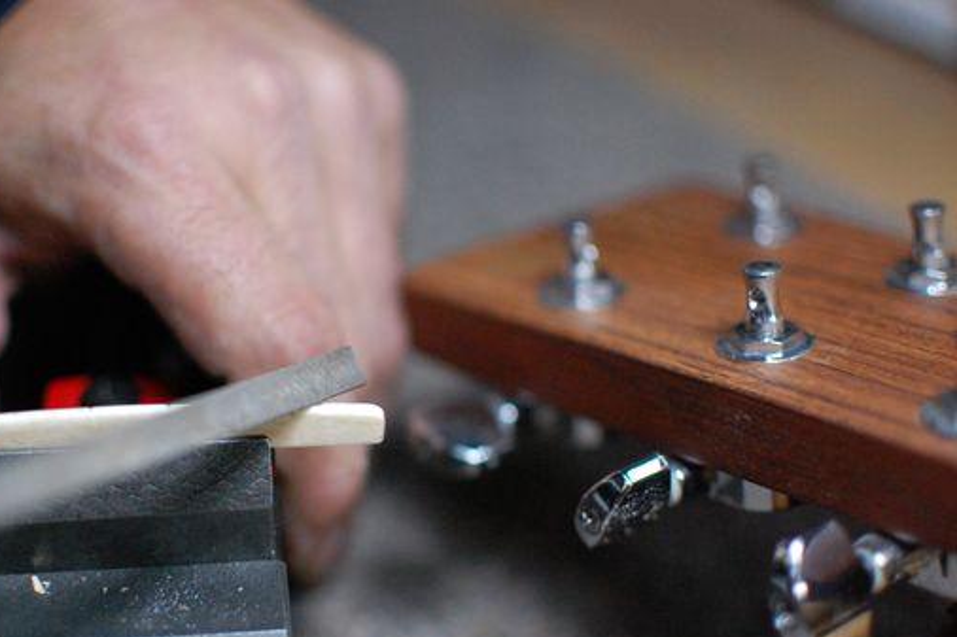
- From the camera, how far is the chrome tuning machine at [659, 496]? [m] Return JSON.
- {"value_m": 0.347}
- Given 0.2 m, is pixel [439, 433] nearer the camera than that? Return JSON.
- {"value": false}
